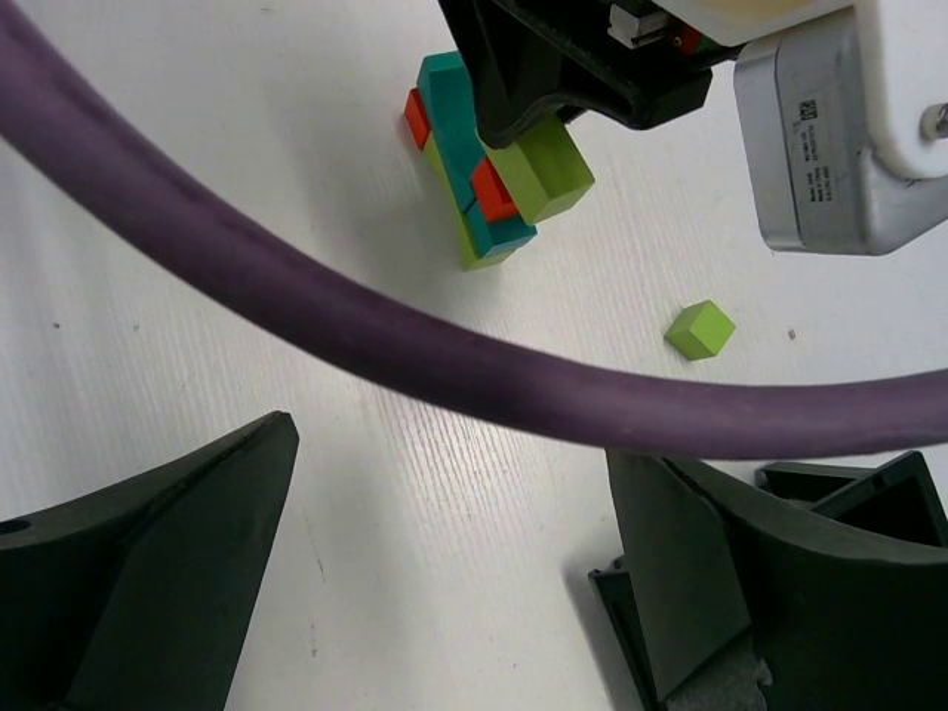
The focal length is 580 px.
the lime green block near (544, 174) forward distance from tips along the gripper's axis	12.4 cm
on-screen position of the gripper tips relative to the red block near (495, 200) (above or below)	below
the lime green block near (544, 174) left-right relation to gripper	right
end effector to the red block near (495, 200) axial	14.7 cm
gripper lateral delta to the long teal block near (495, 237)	1.6 cm to the right
